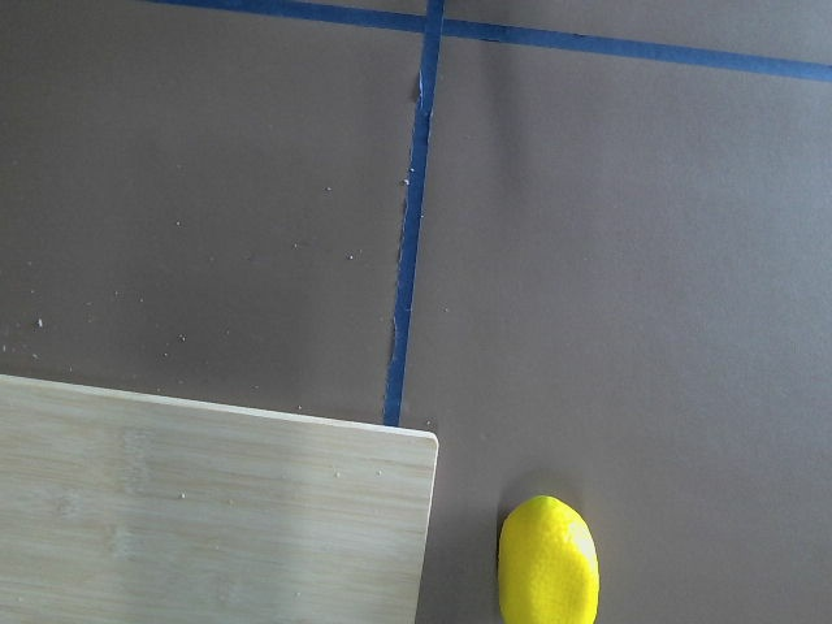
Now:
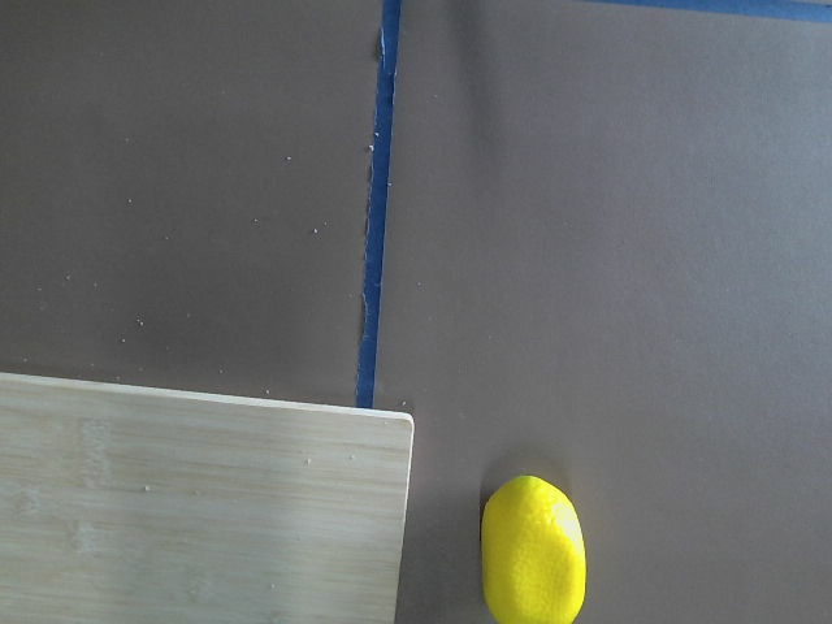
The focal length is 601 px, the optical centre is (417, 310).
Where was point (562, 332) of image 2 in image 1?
[579, 360]
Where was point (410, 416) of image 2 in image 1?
[434, 436]
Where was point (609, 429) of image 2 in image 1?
[621, 454]
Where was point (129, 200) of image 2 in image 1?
[177, 223]
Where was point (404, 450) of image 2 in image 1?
[429, 467]
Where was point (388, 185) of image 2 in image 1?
[420, 217]
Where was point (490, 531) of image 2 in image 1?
[508, 547]
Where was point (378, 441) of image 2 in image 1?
[404, 458]
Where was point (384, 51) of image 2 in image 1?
[421, 93]
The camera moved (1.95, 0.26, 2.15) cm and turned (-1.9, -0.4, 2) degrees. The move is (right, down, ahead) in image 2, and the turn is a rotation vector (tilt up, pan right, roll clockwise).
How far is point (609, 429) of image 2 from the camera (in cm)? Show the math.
Match in image 1: (621, 454)
Lens distortion: small
Corrected for the turn = (621, 454) rotated by (1.9, 0.4, -2) degrees = (629, 426)
Disparity in x = 629 - 609 = 20 px
Pixels from centre = 629 - 417 = 212 px
Depth = (focal length * move right - pixels from centre * move ahead) / disparity = (601 * 1.95 - 212 * 2.15) / 20 = (1171.95 - 455.8) / 20 = 716.15 / 20 = 35.8 cm
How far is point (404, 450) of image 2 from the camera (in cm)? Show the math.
Match in image 1: (429, 467)
Lens distortion: small
Corrected for the turn = (429, 467) rotated by (1.9, 0.4, -2) degrees = (438, 445)
Disparity in x = 438 - 404 = 34 px
Pixels from centre = 438 - 417 = 21 px
Depth = (focal length * move right - pixels from centre * move ahead) / disparity = (601 * 1.95 - 21 * 2.15) / 34 = (1171.95 - 45.15) / 34 = 1126.8 / 34 = 33.1 cm
